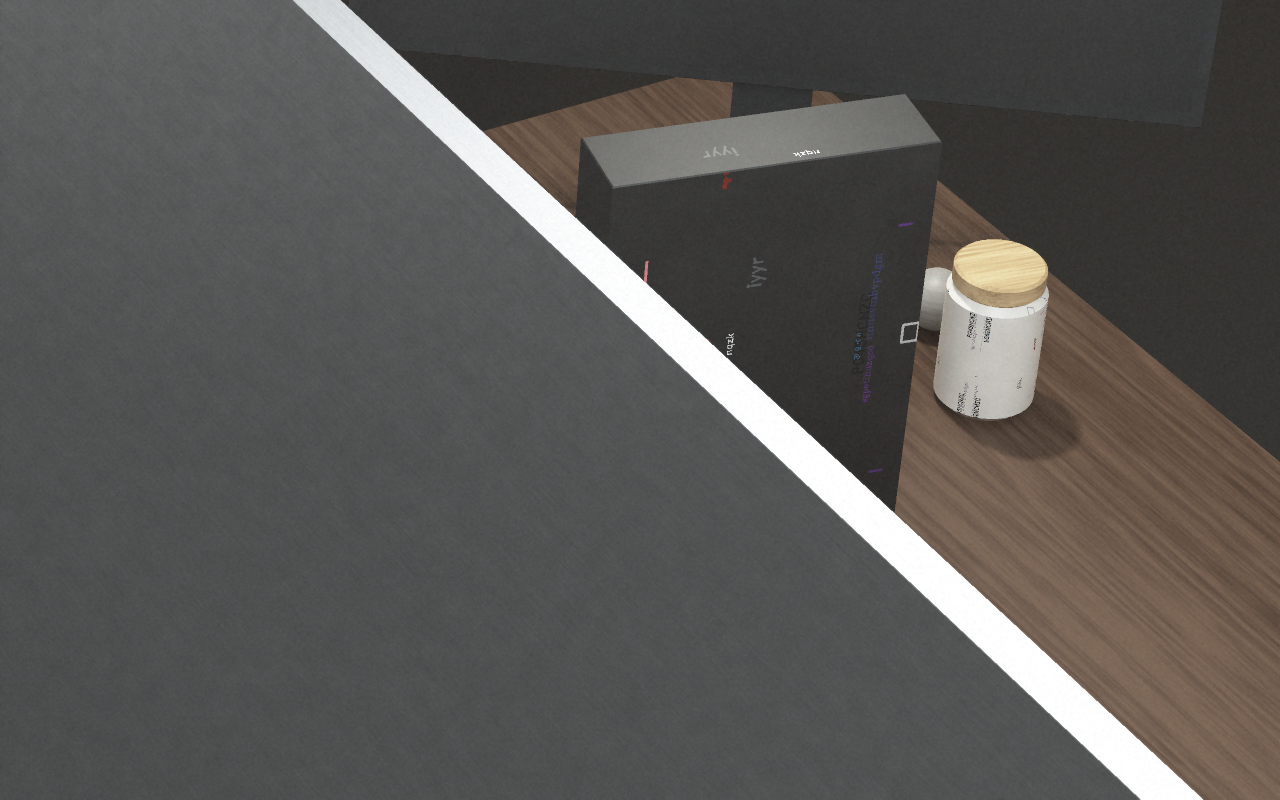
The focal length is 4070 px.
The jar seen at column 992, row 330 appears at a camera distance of 2.63 m.
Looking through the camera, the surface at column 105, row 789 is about 2.42 m away.
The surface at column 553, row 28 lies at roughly 2.77 m from the camera.
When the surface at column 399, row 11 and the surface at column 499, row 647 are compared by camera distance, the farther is the surface at column 399, row 11.
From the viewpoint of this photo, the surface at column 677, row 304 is 2.41 m away.
